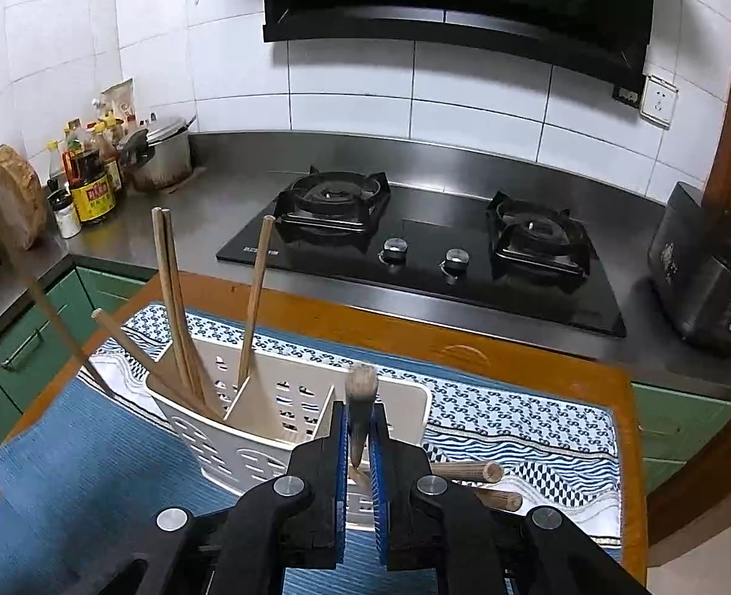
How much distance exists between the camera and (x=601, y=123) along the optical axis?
2.336ft

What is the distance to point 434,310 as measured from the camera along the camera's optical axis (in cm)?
55.9

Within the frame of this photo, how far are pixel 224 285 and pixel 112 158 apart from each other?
0.652 meters

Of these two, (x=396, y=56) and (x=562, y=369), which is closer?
(x=562, y=369)

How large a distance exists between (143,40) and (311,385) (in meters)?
1.259

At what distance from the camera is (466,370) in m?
0.441

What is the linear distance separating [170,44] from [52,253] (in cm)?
70.3

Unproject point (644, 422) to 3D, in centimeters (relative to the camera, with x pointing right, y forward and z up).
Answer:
(52.3, 52.4, -22.1)

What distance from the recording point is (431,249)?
0.693 metres

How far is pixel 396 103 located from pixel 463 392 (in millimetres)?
740

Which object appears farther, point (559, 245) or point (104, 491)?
point (559, 245)

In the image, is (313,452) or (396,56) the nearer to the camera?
(313,452)

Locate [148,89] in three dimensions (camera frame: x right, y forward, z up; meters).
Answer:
(-0.703, 0.943, 0.701)

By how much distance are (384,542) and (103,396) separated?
45.4cm

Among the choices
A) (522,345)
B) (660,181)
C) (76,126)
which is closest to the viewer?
(522,345)

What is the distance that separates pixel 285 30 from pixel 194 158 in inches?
20.45

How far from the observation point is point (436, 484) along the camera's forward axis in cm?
7.8

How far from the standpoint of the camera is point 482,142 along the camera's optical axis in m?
0.847

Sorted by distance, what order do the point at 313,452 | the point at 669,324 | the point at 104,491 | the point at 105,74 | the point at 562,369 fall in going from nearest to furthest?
the point at 313,452
the point at 104,491
the point at 562,369
the point at 669,324
the point at 105,74

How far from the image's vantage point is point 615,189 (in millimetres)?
777

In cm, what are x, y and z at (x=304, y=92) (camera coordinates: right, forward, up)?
(-15.6, 88.0, 54.4)

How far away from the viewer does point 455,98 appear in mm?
800

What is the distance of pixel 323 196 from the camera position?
2.479 ft
